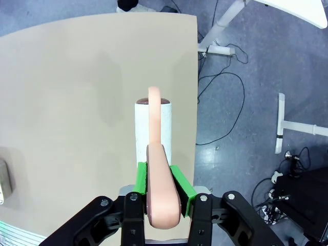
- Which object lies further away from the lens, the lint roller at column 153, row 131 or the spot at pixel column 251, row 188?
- I think the spot at pixel column 251, row 188.
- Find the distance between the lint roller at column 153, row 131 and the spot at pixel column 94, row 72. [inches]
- I'd say 11.0 in.
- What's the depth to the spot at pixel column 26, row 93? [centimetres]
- The spot at pixel column 26, row 93 sits about 37.5 cm away.
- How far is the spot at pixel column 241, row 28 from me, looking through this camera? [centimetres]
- About 133.0 cm.
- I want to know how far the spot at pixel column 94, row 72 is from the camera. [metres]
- Around 0.382 m.
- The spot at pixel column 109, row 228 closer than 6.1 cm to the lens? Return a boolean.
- false
